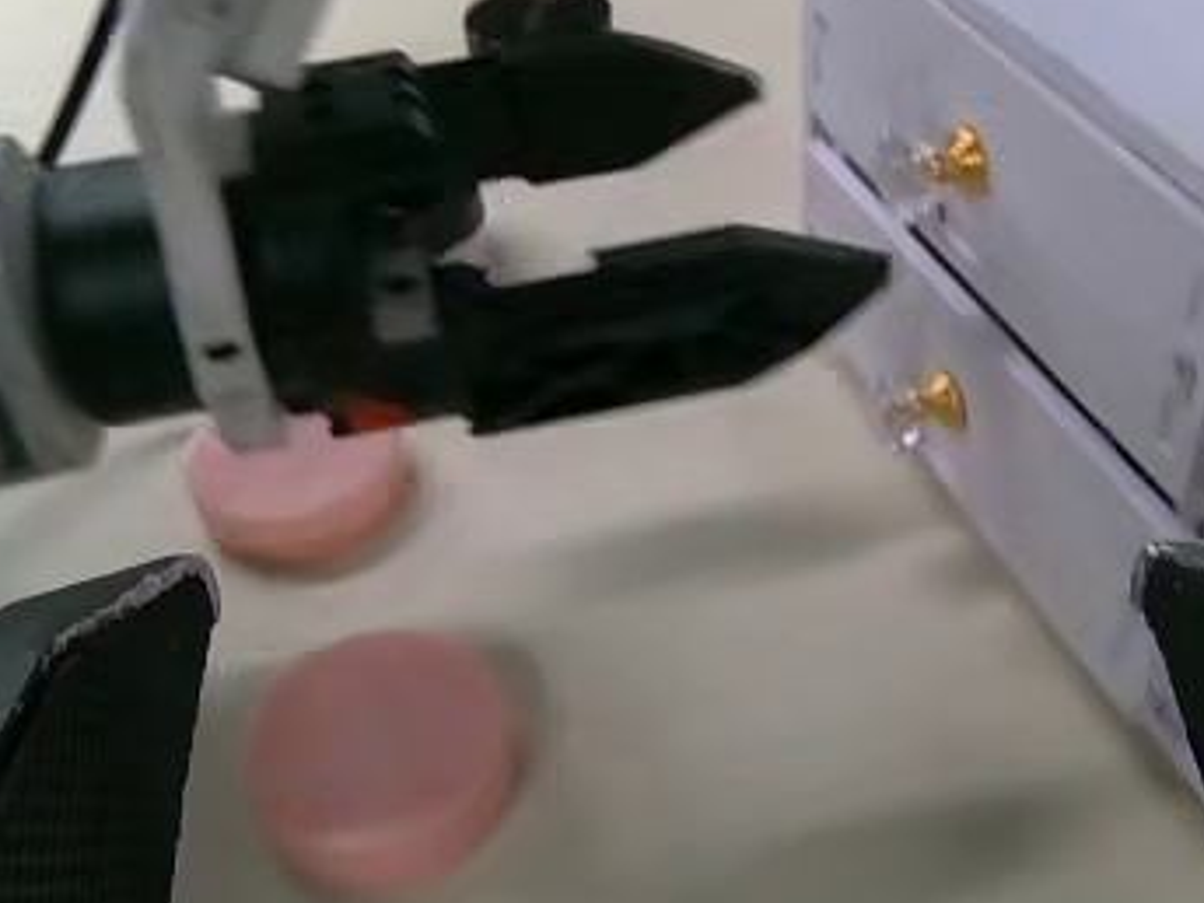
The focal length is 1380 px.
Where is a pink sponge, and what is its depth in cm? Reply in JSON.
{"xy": [383, 754], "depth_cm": 27.3}
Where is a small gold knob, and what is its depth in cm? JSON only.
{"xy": [957, 166], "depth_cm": 26.1}
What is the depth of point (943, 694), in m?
0.283
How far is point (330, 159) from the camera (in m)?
0.223
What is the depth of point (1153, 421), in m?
0.225
